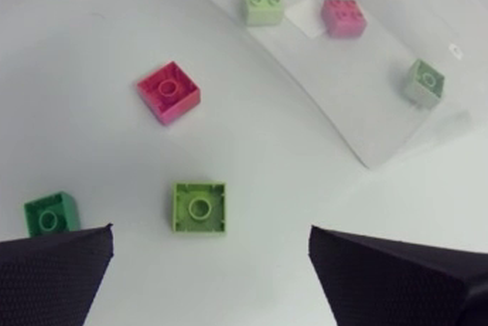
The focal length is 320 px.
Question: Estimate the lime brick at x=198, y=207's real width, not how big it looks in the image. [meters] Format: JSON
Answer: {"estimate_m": 0.032}

